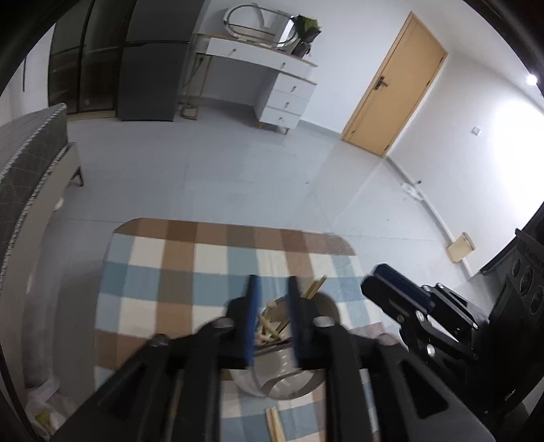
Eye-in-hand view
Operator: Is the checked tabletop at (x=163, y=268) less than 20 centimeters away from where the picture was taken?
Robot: No.
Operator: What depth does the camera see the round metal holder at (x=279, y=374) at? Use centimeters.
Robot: Roughly 20.1 centimeters.
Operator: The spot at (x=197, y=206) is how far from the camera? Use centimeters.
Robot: Roughly 91.0 centimeters.
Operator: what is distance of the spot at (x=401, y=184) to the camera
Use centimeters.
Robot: Roughly 230.6 centimeters.
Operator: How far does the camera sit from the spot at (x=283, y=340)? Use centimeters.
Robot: Roughly 19.3 centimeters.
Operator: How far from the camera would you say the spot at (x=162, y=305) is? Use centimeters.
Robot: Roughly 29.4 centimeters.
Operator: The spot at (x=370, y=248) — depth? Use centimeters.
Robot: Roughly 117.5 centimeters.
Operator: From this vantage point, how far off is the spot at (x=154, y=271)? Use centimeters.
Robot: Roughly 32.5 centimeters.
